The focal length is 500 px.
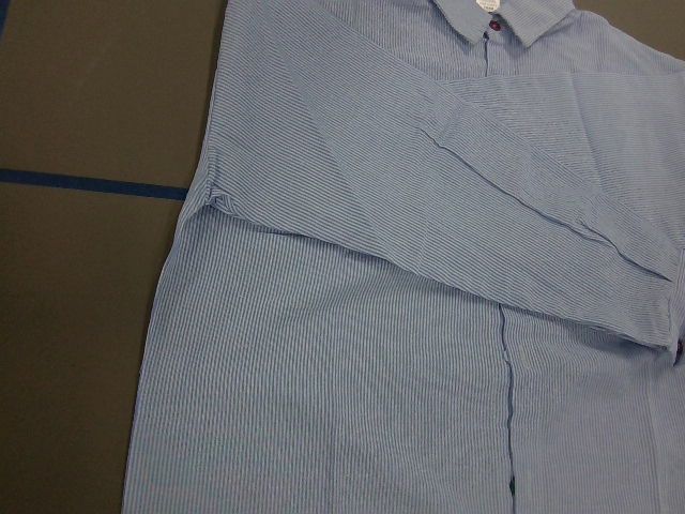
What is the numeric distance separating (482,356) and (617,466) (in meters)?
0.14

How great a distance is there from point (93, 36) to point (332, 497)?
1.265ft

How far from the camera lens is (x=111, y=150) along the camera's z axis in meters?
0.36

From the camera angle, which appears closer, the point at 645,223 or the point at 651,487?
the point at 651,487

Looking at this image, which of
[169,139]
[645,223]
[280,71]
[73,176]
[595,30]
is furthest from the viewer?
[595,30]

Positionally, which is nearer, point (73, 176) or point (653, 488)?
point (73, 176)

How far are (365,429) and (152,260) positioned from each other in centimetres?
19.0

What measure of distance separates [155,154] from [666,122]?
498 mm

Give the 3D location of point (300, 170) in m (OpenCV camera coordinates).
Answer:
(-0.034, -0.070, 0.393)

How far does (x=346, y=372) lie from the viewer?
356mm

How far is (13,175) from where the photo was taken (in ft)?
1.13

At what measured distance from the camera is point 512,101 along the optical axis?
1.540 ft

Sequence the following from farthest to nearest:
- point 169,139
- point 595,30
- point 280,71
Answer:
point 595,30
point 280,71
point 169,139

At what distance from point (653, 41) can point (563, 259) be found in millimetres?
313

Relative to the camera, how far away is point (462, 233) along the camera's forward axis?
409 millimetres

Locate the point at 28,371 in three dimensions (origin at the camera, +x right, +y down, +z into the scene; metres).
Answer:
(-0.197, 0.070, 0.311)

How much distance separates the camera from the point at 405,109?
435 mm

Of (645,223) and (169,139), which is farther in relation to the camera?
(645,223)

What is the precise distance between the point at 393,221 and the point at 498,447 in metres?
0.19

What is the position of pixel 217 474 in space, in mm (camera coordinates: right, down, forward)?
(-80, 137, 317)

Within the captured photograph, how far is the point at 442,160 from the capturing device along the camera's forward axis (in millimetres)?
429

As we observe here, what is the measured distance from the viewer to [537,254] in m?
0.42

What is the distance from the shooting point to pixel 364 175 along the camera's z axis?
1.324 ft
